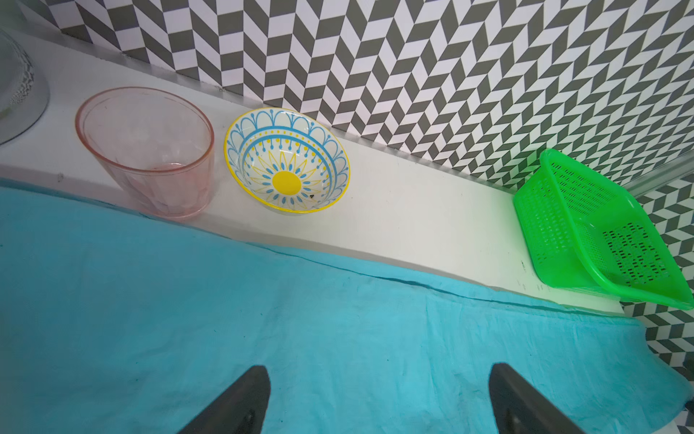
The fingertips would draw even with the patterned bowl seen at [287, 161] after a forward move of 252mm.
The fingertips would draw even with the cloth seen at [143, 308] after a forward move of 86mm.
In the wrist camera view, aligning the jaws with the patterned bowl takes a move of 93mm left and 17mm up.
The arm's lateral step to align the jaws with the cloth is 177mm left.
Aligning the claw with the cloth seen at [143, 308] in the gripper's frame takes 177mm left and 56mm down.
